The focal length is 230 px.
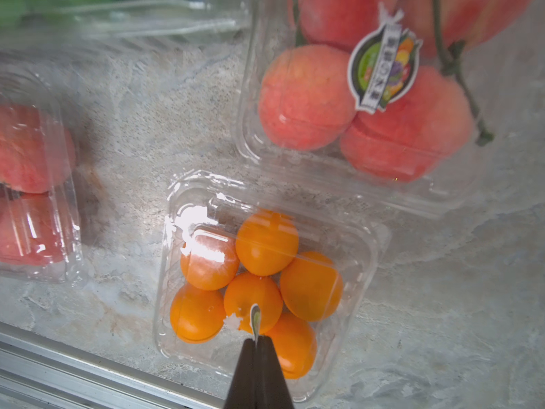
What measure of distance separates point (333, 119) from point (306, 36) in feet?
0.097

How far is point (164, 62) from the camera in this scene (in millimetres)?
122

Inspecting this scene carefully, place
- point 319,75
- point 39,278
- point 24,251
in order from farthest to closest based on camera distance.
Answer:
point 39,278
point 24,251
point 319,75

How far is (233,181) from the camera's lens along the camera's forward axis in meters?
0.133

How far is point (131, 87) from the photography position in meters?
0.125

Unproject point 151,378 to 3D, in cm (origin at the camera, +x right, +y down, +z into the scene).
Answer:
(-9.9, 13.2, 17.3)

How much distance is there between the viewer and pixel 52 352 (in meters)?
0.172

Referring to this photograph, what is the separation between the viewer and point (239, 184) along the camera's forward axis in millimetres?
133

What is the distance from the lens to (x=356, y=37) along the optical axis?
85 mm

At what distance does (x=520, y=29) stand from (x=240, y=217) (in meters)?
0.153

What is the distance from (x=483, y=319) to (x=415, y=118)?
0.444 ft

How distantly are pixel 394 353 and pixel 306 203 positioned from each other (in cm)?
11.4

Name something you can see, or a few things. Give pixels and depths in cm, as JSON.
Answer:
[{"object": "orange box", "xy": [267, 283], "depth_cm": 13.2}, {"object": "sticker", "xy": [255, 317], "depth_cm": 11.9}]

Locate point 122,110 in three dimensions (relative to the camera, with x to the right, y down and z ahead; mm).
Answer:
(-87, -50, 128)

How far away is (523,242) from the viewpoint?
0.136 metres

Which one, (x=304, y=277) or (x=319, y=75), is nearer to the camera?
(x=319, y=75)

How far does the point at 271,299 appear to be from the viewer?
5.14 inches

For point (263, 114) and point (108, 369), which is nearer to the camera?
point (263, 114)
